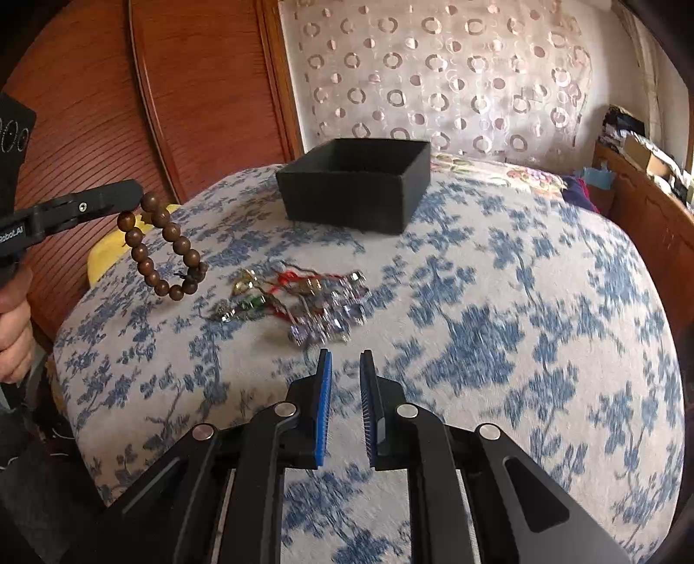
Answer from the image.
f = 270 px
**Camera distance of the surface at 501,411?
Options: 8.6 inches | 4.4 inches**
4.4 inches

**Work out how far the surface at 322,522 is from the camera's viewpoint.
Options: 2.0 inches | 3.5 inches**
3.5 inches

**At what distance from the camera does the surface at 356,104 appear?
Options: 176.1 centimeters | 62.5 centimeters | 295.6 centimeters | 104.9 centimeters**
176.1 centimeters

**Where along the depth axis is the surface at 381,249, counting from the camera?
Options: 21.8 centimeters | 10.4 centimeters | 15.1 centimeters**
21.8 centimeters

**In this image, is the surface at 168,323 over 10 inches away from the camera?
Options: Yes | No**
No

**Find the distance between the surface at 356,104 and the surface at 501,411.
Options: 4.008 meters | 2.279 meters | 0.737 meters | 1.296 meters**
2.279 meters

